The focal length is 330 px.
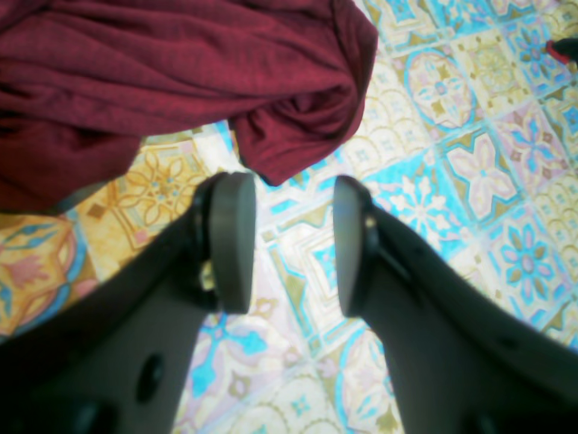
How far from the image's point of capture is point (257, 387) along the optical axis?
0.191 metres

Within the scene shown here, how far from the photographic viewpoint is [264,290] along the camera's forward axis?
207 millimetres

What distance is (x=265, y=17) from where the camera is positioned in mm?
225

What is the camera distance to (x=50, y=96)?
16.6cm

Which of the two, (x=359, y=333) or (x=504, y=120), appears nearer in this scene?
(x=359, y=333)

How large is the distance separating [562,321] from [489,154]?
16.5cm

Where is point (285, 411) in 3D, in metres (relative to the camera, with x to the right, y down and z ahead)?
(-0.002, 0.114, 0.193)

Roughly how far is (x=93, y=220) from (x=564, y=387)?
200 mm

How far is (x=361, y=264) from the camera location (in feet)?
0.278

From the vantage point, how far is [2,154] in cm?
15.8

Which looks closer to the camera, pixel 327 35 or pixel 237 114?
pixel 237 114

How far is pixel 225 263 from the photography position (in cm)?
8.7

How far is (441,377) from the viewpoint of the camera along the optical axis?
63 mm

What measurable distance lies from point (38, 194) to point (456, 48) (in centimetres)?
37.6

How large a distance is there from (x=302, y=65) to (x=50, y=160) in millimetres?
158

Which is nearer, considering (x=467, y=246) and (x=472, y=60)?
(x=467, y=246)

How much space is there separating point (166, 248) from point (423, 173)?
0.816ft

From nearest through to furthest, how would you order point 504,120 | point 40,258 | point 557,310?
point 40,258
point 557,310
point 504,120

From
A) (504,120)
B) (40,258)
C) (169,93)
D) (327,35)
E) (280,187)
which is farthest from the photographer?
(504,120)

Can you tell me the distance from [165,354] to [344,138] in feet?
0.642

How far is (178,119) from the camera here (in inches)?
7.82

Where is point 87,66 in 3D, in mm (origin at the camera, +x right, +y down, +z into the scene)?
(-109, -82, 178)

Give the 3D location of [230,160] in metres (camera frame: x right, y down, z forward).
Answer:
(-0.039, -0.038, 0.218)
